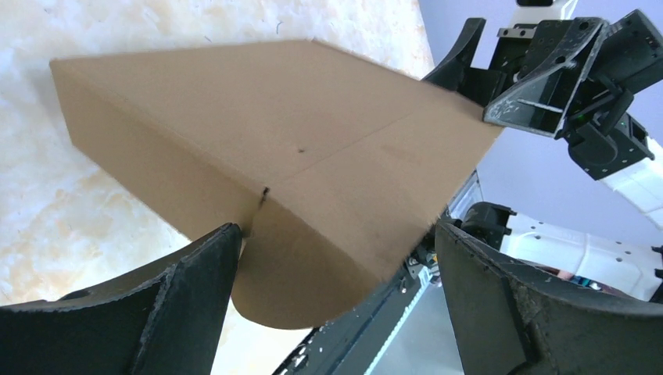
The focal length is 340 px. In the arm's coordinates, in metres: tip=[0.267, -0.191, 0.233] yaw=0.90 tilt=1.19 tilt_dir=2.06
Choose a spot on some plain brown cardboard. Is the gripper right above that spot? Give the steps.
Plain brown cardboard: at (274, 137)
Where the gripper would land: (336, 231)
Gap right in the picture ≈ -0.005 m
Gap up in the picture ≈ 0.051 m
Picture right, in the arm's axes = (cos(yaw), sin(yaw)) = (cos(0.90), sin(0.90)) = (0.622, 0.783)
Picture up, in the arm's axes = (-sin(yaw), cos(yaw)) = (-0.783, 0.622)
Move = gap right · picture right + gap up · picture up = -0.005 · (0.622, 0.783) + 0.051 · (-0.783, 0.622) = (-0.043, 0.028) m
Goal = tip + move = (0.267, -0.191) + (-0.043, 0.028) = (0.224, -0.163) m
Distance to move = √((-0.043)² + 0.028²) = 0.051 m
Lined up (within 0.02 m)? 0.051 ≥ 0.02, so no
